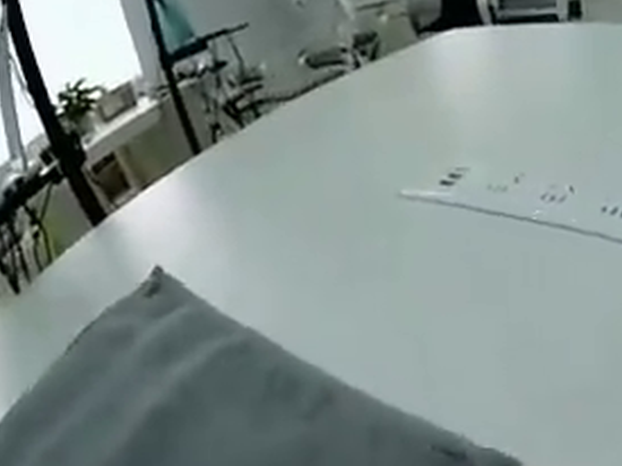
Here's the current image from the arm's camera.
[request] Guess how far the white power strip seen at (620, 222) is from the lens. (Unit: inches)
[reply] 8.9 inches
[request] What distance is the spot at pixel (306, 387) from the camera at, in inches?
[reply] 7.8 inches
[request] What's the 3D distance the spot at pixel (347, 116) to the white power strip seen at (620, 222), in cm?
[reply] 41.1 centimeters
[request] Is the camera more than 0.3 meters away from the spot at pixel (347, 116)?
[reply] yes
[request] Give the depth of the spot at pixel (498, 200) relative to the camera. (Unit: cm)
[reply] 29.3 centimeters
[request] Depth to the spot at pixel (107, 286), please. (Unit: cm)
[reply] 44.8 centimeters
